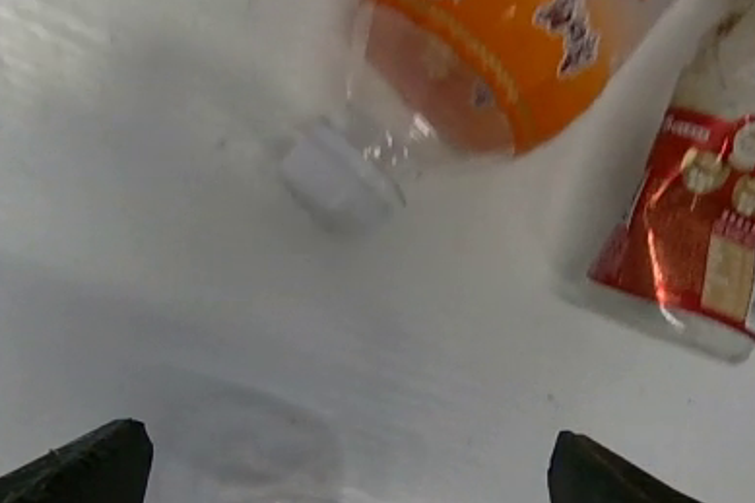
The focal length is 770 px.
Compute the depth of the orange bottle at (503,6) in camera coordinates. [inches] -> 6.4 inches
The orange bottle at (503,6), left of the hand or right of it? -> right
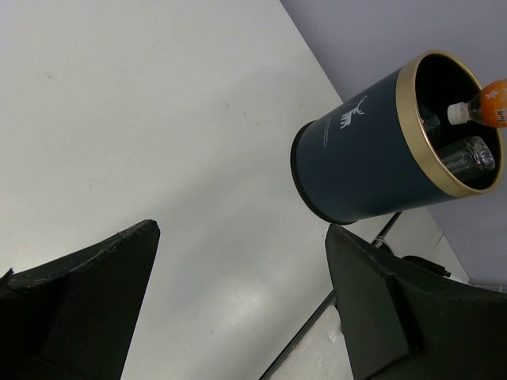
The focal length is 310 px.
Compute the depth of the bin at (356,151) in camera coordinates. [inches] -> 18.7 inches
The bin at (356,151), left of the hand or right of it? -> right
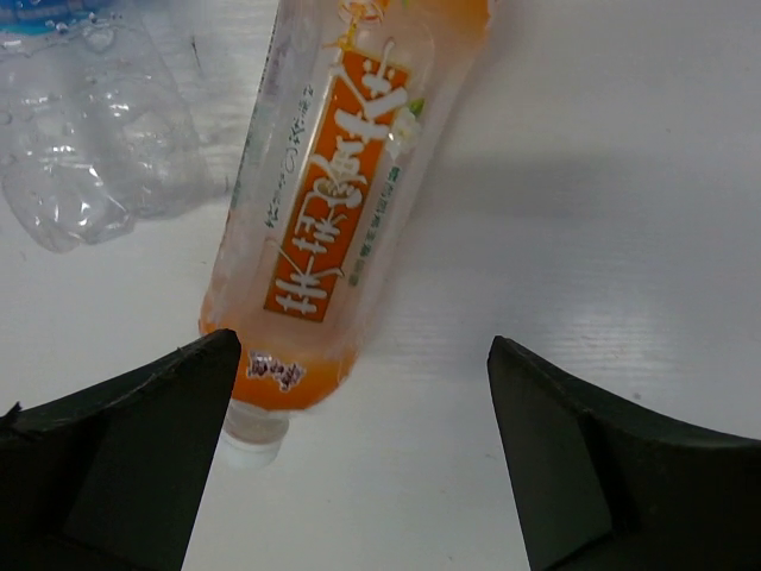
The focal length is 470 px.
Compute the depth of the orange bottle at (333,214) in camera coordinates. [inches] -> 5.6 inches
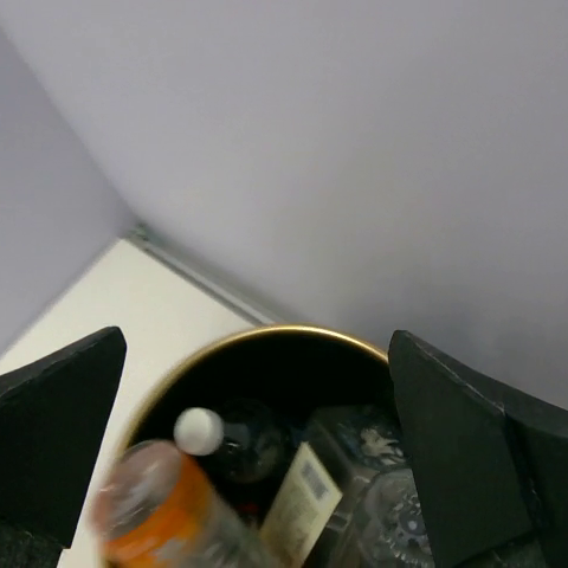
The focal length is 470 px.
Compute the depth of the pale label in camera coordinates. [inches] -> 13.4 inches
